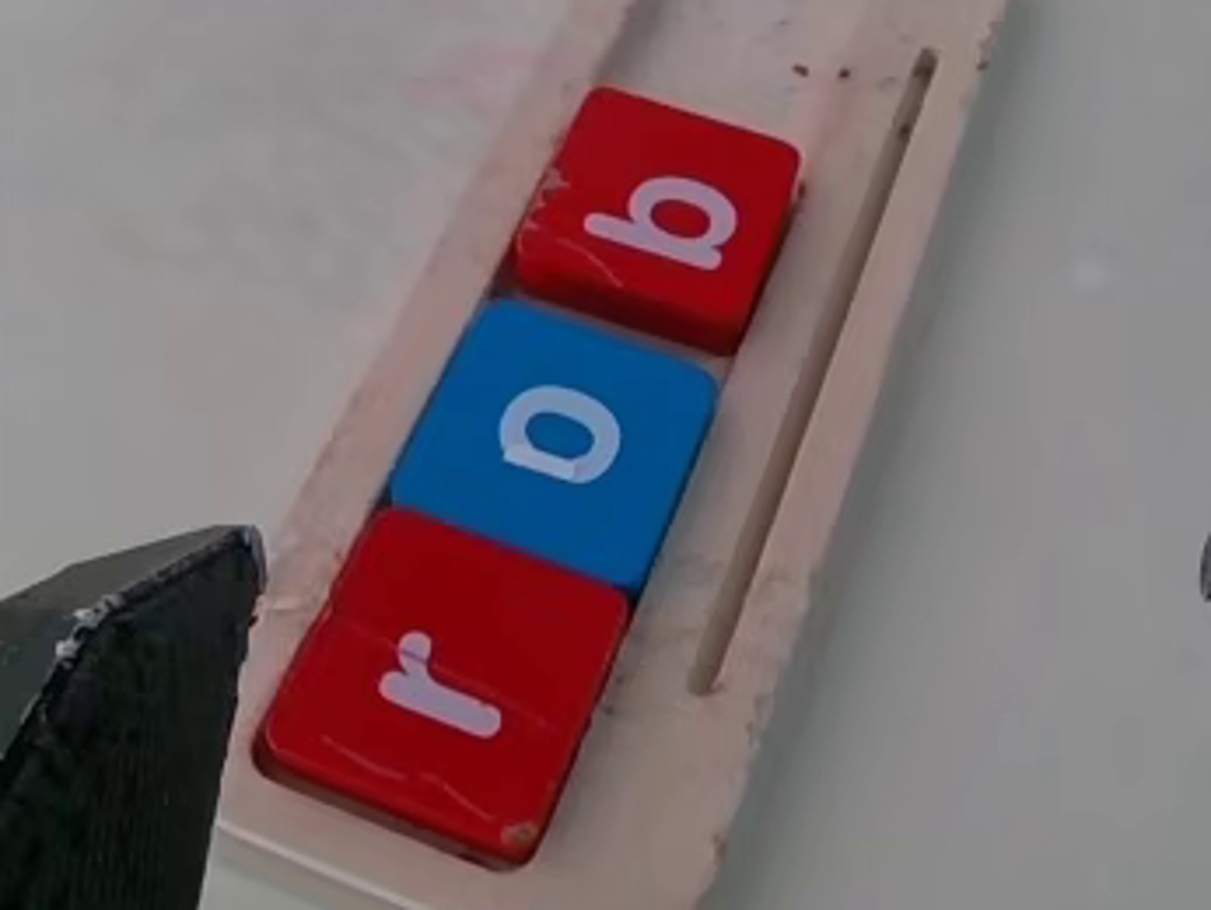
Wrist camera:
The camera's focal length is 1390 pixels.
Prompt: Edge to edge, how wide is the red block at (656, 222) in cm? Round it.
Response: ~3 cm.

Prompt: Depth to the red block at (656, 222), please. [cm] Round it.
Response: ~18 cm.

